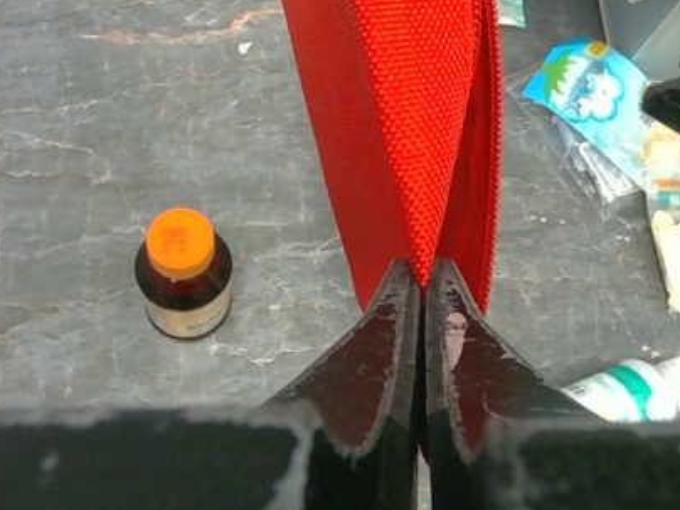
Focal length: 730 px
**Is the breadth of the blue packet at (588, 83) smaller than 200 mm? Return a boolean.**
True

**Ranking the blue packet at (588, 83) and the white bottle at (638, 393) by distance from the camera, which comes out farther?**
The blue packet.

